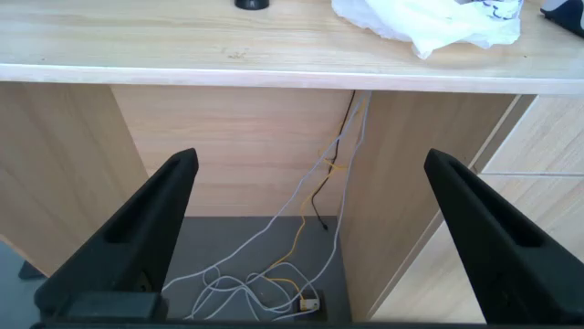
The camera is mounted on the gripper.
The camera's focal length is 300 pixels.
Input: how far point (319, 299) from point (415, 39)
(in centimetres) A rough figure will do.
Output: 103 centimetres.
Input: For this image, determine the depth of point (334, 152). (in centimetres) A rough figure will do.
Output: 110 centimetres.
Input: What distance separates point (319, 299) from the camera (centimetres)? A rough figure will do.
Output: 114 centimetres.
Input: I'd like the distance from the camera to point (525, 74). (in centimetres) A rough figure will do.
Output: 34 centimetres.
